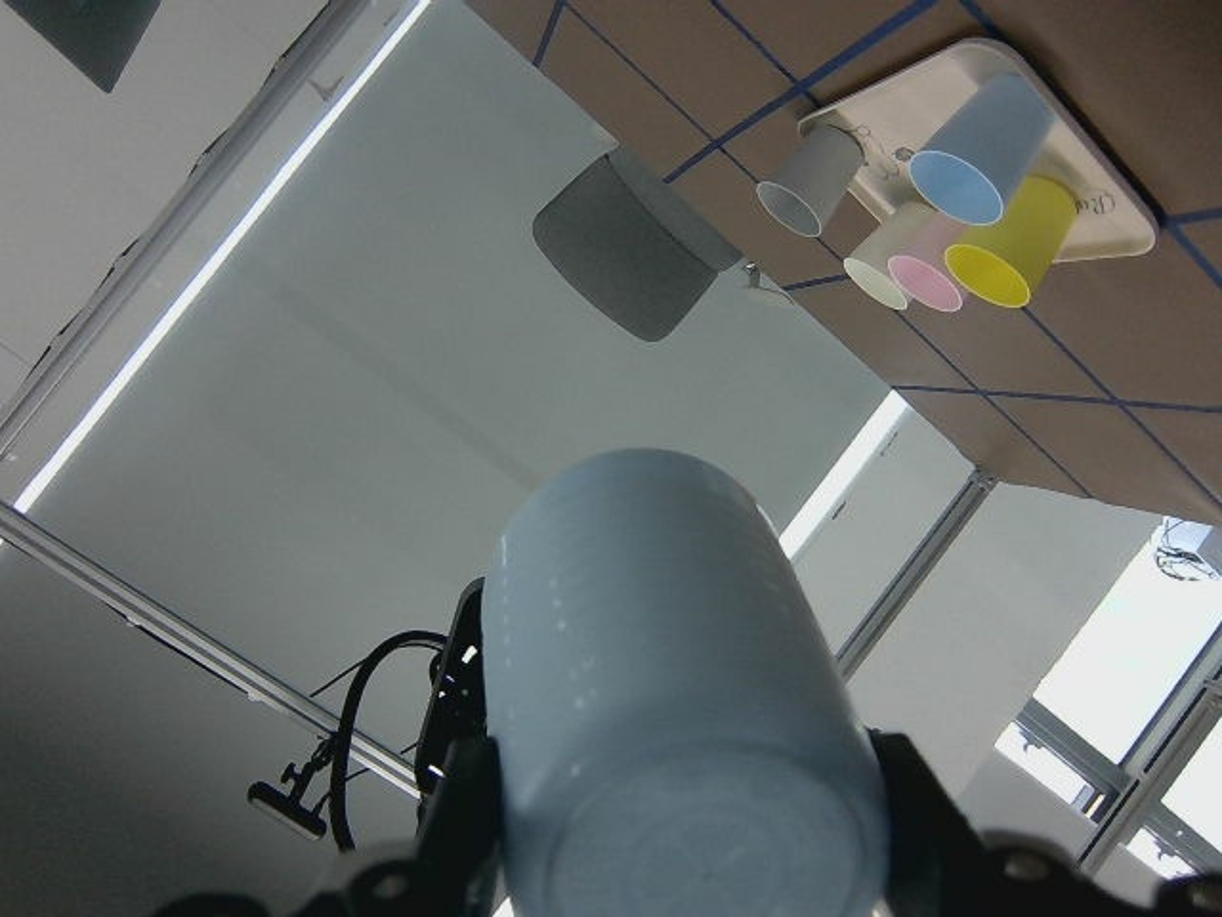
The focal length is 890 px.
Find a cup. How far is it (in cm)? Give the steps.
Position in the image: (804, 191)
Edge pixels: (778, 220), (855, 141)
Size in the image = √((855 − 778)² + (220 − 141)²) = 110 px
Actual size ≈ 10.3 cm
Depth = focal length × actual size / size in the image = 890 × 10.3 / 110 = 83.3 cm
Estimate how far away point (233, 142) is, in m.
1.147
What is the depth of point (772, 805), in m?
0.117
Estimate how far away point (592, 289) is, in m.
2.123
